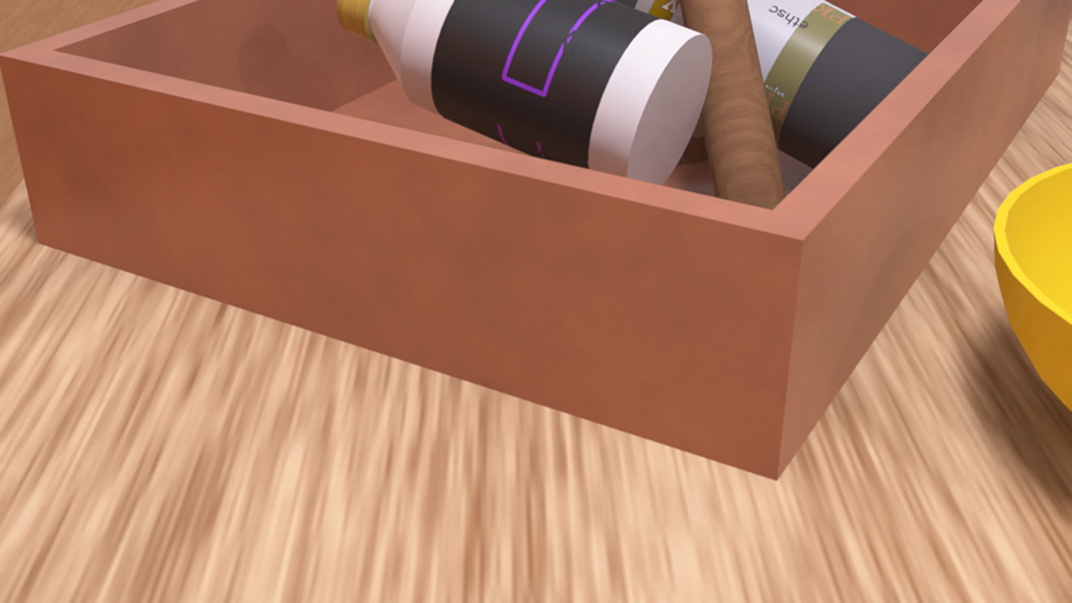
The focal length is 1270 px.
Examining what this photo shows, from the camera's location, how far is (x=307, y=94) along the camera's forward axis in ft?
1.925

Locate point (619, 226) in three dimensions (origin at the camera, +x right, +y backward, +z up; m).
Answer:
(0.023, -0.346, 0.020)

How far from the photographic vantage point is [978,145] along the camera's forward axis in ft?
1.652

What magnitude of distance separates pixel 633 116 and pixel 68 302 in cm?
20.8

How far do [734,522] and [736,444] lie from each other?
0.026 metres

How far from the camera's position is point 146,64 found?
19.57 inches

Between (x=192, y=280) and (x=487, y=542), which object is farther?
(x=192, y=280)

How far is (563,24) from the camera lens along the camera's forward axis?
1.405ft

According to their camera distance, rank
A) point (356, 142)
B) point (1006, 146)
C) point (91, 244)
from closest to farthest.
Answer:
point (356, 142)
point (91, 244)
point (1006, 146)

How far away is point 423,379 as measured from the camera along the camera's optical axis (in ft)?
1.321

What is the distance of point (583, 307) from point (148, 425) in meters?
0.135

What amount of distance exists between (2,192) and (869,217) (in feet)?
7.493

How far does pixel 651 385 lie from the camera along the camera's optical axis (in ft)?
1.195

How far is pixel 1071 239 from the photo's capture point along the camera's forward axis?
16.16 inches

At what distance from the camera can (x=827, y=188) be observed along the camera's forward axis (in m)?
0.347

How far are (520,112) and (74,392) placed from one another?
0.171m

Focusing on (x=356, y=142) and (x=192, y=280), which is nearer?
(x=356, y=142)

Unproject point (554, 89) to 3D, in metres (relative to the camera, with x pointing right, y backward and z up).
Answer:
(0.006, -0.426, 0.071)

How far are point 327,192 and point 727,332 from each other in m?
0.136

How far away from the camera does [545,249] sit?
0.363 m

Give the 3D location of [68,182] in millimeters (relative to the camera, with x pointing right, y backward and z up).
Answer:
(-170, -463, 43)

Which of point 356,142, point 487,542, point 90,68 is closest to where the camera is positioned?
point 487,542
